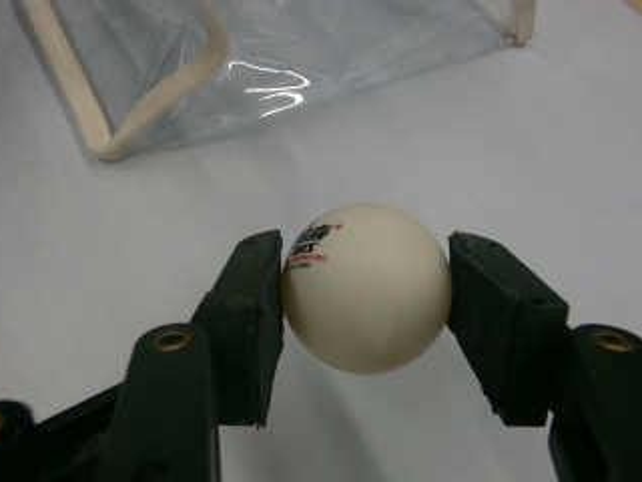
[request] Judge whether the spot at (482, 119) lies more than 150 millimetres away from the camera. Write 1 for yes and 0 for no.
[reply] 1
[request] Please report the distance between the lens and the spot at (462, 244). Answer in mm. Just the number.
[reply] 91
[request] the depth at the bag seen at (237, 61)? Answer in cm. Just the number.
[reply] 22.2
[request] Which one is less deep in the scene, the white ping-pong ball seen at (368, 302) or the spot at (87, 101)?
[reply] white ping-pong ball seen at (368, 302)
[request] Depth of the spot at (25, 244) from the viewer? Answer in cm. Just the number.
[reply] 15.9
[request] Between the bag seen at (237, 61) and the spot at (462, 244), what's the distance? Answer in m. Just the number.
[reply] 0.175
